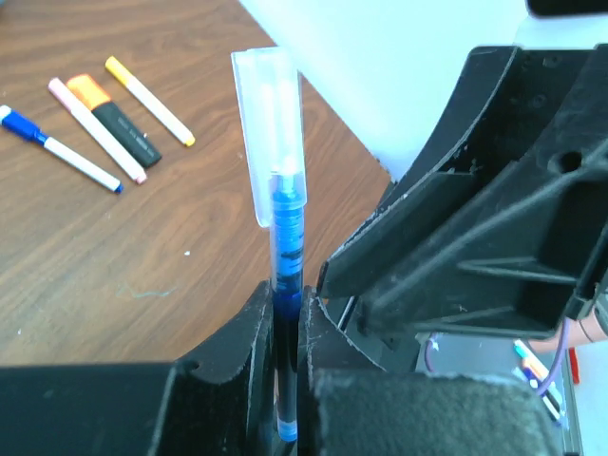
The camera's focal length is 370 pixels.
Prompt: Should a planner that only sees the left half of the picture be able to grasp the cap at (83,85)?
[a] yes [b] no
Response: [a]

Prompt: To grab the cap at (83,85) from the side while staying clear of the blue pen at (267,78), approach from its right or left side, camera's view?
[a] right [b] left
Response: [b]

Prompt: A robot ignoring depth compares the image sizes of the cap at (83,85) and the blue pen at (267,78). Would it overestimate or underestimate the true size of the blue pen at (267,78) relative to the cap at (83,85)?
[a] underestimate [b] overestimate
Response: [b]

